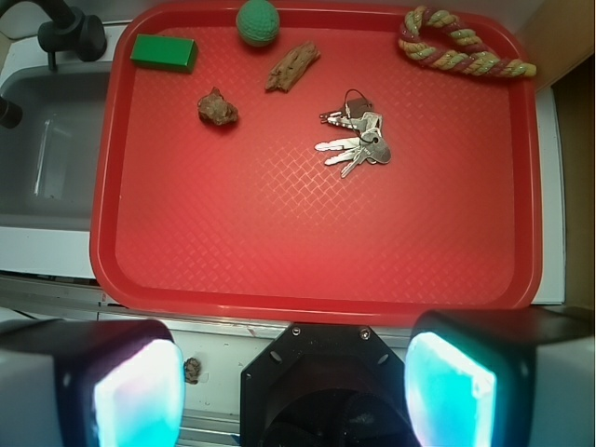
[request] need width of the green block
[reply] About 33 millimetres, judging by the image.
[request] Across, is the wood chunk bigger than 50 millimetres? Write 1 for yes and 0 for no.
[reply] 0
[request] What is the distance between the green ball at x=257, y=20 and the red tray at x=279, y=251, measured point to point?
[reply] Around 210 millimetres.
